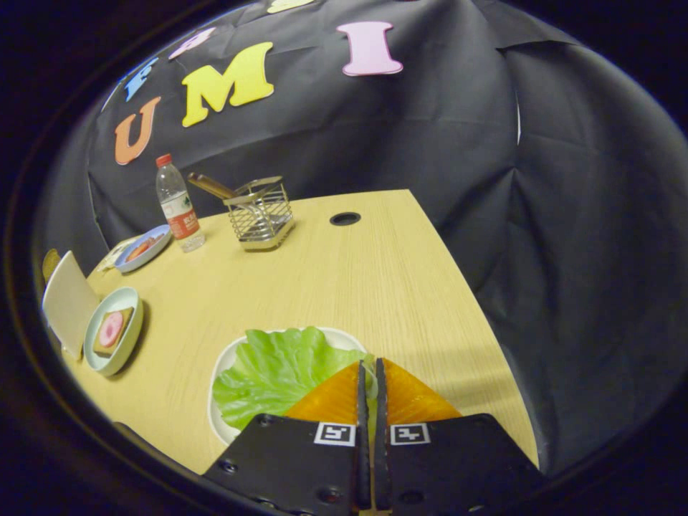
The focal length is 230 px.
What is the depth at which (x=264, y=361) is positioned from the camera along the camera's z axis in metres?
0.154

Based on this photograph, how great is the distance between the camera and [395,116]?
0.521 meters

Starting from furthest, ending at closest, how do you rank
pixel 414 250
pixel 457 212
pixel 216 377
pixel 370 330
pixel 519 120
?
pixel 457 212
pixel 519 120
pixel 414 250
pixel 370 330
pixel 216 377

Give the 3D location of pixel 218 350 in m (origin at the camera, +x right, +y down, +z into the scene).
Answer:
(-0.133, 0.106, 0.194)

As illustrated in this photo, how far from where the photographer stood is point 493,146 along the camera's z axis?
0.493 meters

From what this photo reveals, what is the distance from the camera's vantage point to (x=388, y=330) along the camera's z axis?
193 mm

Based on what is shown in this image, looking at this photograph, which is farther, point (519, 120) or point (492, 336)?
point (519, 120)

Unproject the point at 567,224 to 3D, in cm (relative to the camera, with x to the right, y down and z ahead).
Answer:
(51.7, -9.7, 34.0)

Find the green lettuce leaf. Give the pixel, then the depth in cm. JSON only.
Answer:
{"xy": [269, 369], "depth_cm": 14.9}

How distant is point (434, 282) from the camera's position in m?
0.237

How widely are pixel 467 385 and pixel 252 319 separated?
218 mm

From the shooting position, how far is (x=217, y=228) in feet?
1.660

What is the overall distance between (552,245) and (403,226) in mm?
432

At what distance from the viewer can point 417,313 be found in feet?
0.668

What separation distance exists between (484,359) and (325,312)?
0.517 ft

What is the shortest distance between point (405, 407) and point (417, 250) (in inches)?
9.64

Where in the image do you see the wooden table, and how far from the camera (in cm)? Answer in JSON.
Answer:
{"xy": [355, 287], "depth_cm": 25.2}

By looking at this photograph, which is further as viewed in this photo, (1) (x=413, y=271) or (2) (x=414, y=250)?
(2) (x=414, y=250)

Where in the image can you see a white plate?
[221,423]

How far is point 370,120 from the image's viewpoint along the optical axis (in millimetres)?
534
